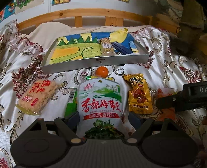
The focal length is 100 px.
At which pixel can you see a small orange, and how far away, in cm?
(102, 71), 24.7 cm

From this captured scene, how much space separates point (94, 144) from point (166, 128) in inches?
2.47

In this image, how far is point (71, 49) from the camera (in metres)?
0.357

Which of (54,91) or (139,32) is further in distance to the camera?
(139,32)

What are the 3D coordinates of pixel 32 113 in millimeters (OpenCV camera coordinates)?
(-142, 47, 145)

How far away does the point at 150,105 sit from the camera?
19.0 centimetres

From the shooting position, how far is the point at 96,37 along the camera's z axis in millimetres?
418

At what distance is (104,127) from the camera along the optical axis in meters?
0.132

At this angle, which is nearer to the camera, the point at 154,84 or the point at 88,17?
the point at 154,84

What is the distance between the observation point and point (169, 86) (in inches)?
9.36

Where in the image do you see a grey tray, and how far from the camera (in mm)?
(95, 62), 268 mm

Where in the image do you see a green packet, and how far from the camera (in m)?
(71, 103), 0.168 m

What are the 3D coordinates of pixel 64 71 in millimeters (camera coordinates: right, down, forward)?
(-120, -55, 270)

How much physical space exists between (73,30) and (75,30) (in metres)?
0.016

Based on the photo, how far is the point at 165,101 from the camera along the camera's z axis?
12.7 centimetres

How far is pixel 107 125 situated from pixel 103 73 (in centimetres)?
14.7

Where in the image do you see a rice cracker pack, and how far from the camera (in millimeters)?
(37, 95), 170 millimeters

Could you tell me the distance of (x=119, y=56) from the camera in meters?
0.269

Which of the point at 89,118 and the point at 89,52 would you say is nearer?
the point at 89,118

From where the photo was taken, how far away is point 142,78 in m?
0.222

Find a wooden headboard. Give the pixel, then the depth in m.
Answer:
(77, 14), 0.419 m

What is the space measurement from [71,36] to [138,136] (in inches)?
19.20

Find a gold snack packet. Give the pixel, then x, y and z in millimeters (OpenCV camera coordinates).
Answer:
(139, 94), at (76, 10, 196)
